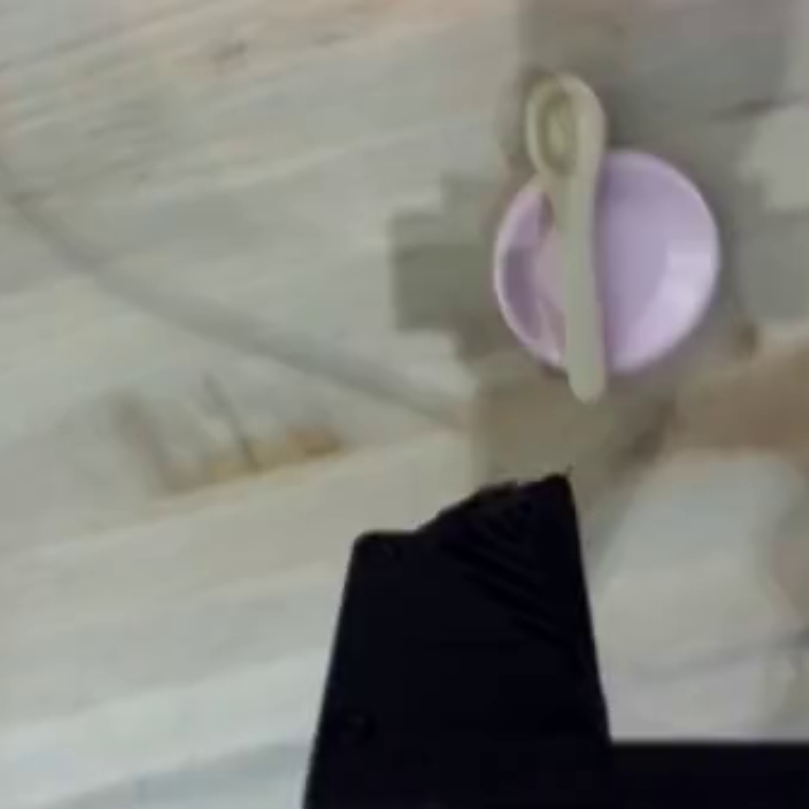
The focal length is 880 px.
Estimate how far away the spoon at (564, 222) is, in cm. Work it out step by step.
True size ≈ 10.1 cm
Edges: (564, 75), (564, 371)
Size in the image = 371 − 75 = 296 px
Depth = focal length × true size ÷ size in the image = 880 × 10.1 ÷ 296 = 30.0 cm
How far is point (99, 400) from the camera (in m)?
0.32
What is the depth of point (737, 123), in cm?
29.9
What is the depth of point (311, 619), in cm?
37.7
